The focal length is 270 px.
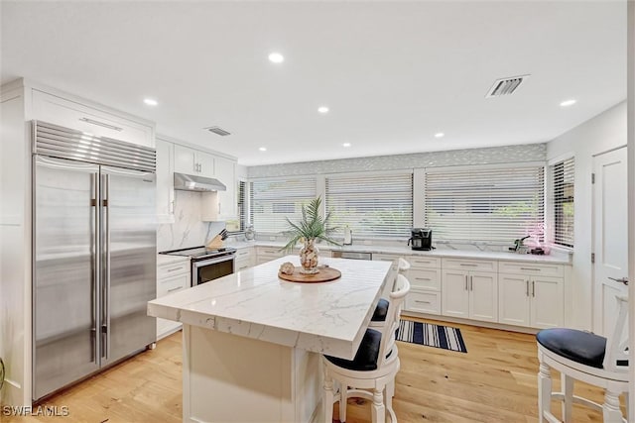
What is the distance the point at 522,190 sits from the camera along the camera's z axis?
3.95 m

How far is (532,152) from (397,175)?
1882 millimetres

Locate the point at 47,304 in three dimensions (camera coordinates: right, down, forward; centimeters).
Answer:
(-205, 71, 205)

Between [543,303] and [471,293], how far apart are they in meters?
0.76

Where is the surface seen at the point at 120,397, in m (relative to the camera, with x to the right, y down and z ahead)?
(-1.58, 1.50, 2.18)

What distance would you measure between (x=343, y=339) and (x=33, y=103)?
8.99 ft

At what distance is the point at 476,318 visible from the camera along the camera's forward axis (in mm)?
3586

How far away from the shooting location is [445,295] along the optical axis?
3.74 m

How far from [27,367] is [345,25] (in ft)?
10.4

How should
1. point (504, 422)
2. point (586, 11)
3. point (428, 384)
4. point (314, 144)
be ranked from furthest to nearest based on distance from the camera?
point (314, 144)
point (428, 384)
point (504, 422)
point (586, 11)

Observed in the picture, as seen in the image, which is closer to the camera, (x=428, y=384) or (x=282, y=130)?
(x=428, y=384)

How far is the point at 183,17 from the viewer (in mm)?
1366

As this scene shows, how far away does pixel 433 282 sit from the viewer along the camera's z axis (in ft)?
12.5

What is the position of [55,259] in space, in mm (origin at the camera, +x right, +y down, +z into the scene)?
(-2029, 368, 2092)

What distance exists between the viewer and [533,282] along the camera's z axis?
333cm

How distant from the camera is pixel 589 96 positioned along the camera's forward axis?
89.8 inches

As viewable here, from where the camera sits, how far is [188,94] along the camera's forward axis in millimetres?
2268

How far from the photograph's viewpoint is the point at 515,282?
11.2ft

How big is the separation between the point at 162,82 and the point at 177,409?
2.48 metres

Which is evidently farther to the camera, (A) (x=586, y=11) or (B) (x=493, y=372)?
(B) (x=493, y=372)

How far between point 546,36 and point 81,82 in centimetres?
310

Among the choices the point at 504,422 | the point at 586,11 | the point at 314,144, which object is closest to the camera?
the point at 586,11

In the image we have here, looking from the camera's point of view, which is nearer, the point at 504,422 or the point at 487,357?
the point at 504,422
